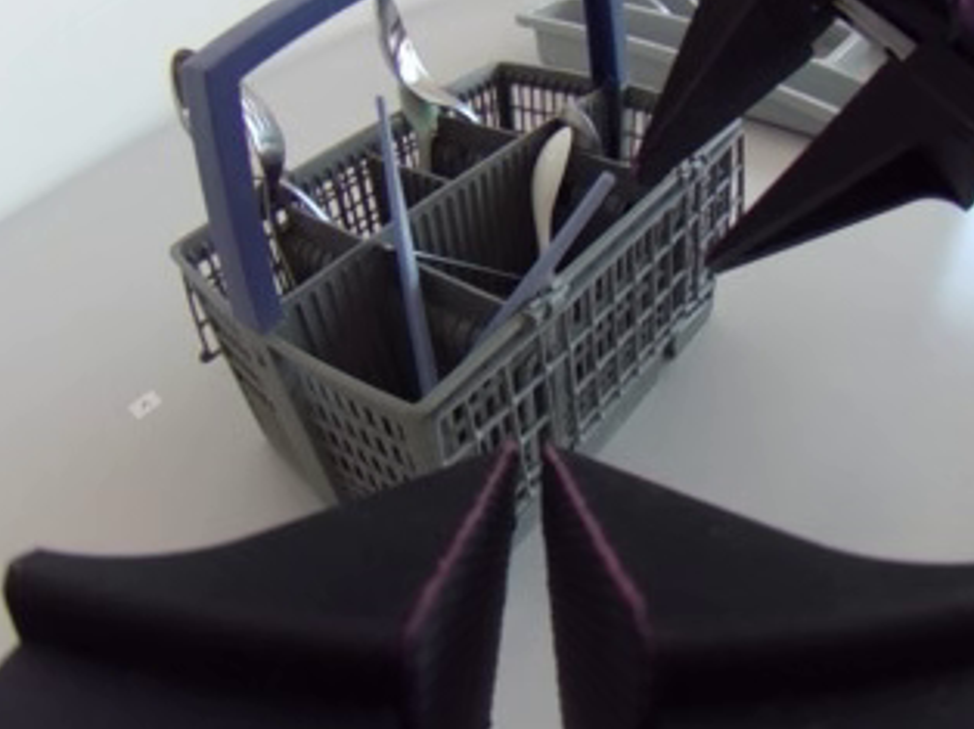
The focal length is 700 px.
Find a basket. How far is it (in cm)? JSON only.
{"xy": [544, 376], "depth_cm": 23.0}
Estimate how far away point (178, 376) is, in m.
0.374
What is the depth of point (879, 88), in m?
0.156
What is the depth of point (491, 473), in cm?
9.0
